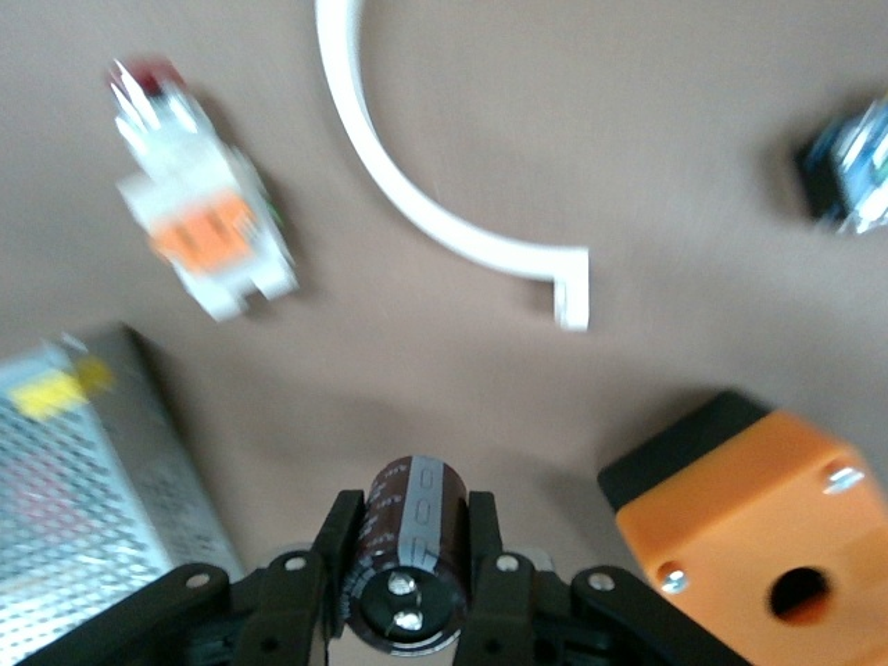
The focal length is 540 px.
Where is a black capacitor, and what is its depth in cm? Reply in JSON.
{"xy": [405, 593], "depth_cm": 12.4}
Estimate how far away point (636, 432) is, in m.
0.223
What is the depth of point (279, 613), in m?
0.094
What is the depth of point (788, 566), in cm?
16.7
